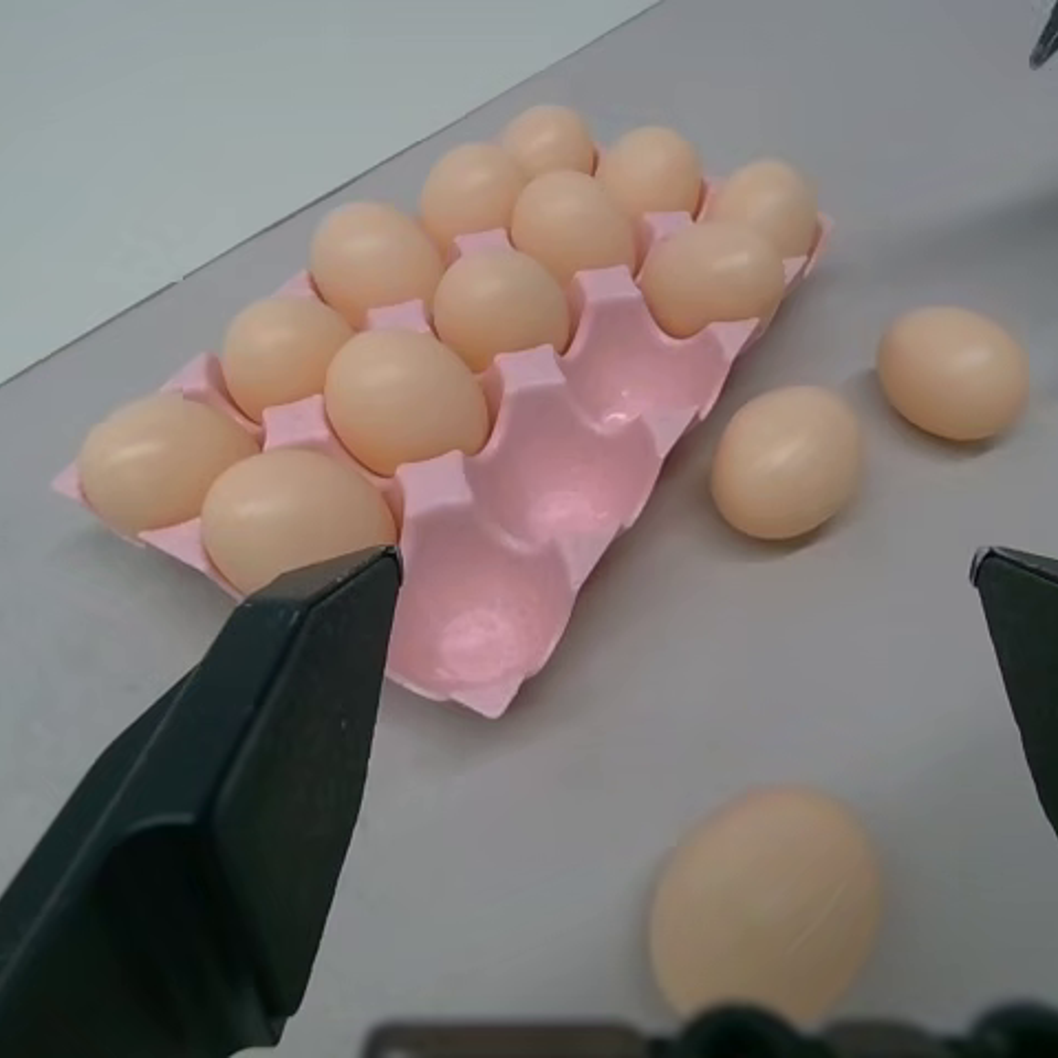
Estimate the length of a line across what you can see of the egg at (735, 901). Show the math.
Actual span ≈ 3.9 cm
Edge pixels: (655, 897), (879, 910)
Span in the image = √((879 - 655)² + (910 - 897)²) = 224 px
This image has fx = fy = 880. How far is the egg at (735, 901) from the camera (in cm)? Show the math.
Distance = focal length · actual span / span in the image = 880 · 3.9 / 224 = 15.3 cm
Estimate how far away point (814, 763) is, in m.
0.186
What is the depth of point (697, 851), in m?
0.156
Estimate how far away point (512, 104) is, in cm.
38.2
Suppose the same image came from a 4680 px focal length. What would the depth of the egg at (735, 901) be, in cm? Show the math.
Distance = focal length · actual span / span in the image = 4680 · 3.9 / 224 = 81.5 cm
